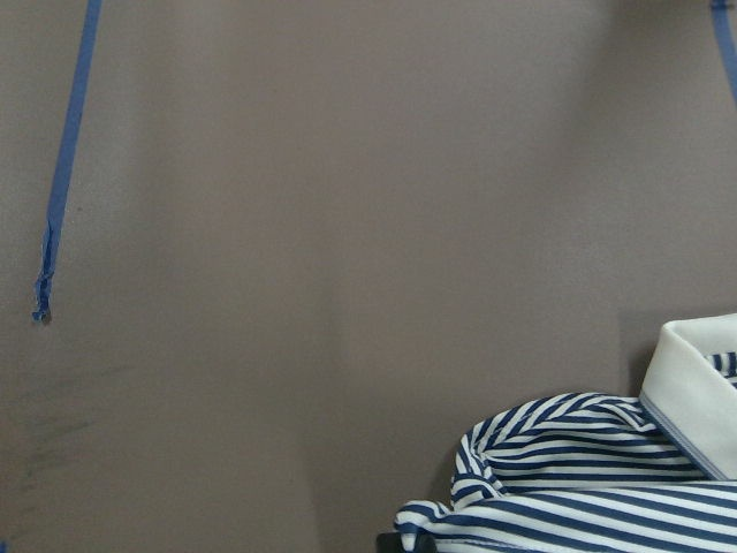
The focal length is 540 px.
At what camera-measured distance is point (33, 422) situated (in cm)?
26.2

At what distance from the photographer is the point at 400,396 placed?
0.263m

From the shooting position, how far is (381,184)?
11.82 inches

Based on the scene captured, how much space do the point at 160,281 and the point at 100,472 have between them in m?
0.097

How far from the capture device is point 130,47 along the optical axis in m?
0.335

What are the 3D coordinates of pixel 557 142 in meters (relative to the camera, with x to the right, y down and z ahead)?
(0.108, -0.079, 0.306)

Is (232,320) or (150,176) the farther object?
(150,176)

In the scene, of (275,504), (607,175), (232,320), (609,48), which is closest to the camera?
(275,504)

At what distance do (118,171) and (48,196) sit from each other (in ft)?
0.133

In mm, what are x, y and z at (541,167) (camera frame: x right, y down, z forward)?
(97, -63, 301)

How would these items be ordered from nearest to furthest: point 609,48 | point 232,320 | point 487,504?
1. point 487,504
2. point 232,320
3. point 609,48

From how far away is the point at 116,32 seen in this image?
0.339 m

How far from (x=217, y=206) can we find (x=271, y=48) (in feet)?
0.363

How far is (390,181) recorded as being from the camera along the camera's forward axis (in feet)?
0.987

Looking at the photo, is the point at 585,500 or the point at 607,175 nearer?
the point at 585,500

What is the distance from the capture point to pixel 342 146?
0.309 metres

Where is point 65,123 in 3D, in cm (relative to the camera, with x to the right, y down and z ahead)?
(-18.1, -9.3, 31.8)

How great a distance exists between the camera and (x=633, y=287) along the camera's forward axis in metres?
0.278

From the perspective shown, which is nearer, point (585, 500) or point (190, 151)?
point (585, 500)

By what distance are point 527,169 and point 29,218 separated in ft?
0.920

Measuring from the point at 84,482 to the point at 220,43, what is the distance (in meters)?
0.261

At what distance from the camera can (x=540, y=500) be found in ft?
0.677

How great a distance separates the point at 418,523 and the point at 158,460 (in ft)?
0.437
